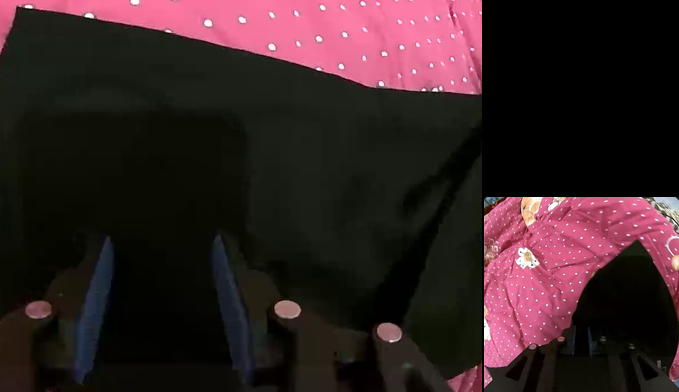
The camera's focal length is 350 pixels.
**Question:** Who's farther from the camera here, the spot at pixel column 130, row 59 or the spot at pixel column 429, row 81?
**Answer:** The spot at pixel column 429, row 81.

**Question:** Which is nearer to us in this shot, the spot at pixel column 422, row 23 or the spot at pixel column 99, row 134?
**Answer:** The spot at pixel column 99, row 134.

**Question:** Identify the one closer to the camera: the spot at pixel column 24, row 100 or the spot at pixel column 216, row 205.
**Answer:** The spot at pixel column 24, row 100.

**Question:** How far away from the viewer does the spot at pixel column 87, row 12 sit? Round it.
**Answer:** 12 centimetres.

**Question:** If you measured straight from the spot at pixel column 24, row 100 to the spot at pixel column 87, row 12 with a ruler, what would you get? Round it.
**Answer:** 5 centimetres.

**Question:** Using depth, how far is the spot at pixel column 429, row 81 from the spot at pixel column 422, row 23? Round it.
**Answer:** 5 centimetres.

